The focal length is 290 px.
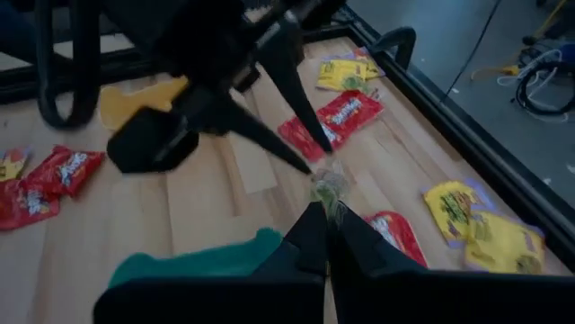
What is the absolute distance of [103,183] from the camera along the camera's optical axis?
0.376 m

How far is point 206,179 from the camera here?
37.8 centimetres

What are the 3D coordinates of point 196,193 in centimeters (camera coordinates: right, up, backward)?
(-11.6, -3.7, -36.6)

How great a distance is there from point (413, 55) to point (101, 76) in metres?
2.081

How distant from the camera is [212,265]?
0.290 m

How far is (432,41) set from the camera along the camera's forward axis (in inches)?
86.19

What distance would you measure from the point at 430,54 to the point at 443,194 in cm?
209.1

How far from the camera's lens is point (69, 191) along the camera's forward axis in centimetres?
35.6

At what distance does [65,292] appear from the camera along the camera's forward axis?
29.2 centimetres

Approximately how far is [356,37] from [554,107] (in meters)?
1.790

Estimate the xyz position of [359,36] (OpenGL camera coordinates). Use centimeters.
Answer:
(13.8, 24.8, -57.0)

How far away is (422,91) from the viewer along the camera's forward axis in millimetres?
459

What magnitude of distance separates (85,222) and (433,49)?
238.3cm

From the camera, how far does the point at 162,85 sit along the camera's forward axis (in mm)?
448

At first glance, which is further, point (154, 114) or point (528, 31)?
point (528, 31)

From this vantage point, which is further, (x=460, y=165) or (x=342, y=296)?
(x=460, y=165)

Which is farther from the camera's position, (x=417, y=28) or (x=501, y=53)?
(x=417, y=28)

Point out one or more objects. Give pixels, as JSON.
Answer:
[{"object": "small green candy packet", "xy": [329, 186]}]
